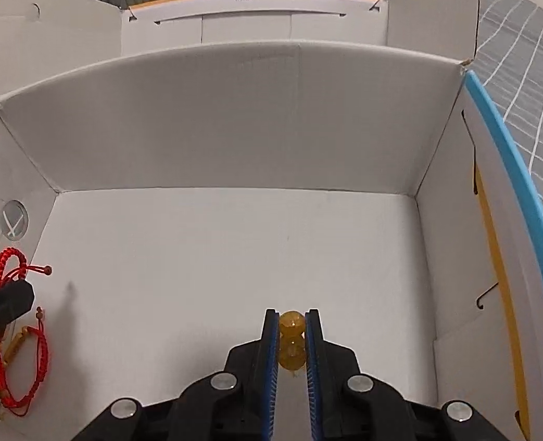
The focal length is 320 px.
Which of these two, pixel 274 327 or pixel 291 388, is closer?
pixel 274 327

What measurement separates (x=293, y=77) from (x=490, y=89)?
0.365m

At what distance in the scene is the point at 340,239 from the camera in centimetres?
21.7

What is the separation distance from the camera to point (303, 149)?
20.8cm

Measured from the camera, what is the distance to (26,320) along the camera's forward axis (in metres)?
0.196

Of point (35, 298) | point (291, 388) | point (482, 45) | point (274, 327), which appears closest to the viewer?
point (274, 327)

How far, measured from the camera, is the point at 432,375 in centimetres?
16.0

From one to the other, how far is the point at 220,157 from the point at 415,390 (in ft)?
0.651

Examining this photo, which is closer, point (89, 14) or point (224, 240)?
point (224, 240)

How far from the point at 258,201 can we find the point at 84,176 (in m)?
0.156

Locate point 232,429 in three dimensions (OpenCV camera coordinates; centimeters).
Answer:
(-0.9, 4.5, 5.9)

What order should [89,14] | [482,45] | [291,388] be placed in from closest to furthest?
[291,388] < [89,14] < [482,45]

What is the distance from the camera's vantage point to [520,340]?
0.086 meters

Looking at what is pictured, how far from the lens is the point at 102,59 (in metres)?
0.322

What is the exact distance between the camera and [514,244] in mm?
98

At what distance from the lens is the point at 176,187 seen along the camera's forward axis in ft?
0.825

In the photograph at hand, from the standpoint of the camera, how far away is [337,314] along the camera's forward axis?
188 mm

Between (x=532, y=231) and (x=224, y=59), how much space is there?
6.48 inches

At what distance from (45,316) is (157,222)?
0.121 metres

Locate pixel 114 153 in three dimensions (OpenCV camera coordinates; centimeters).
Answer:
(-12.0, -5.2, 22.1)

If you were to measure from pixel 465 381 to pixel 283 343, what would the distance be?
0.101 meters

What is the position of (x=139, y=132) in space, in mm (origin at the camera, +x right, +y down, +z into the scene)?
(-91, -62, 203)
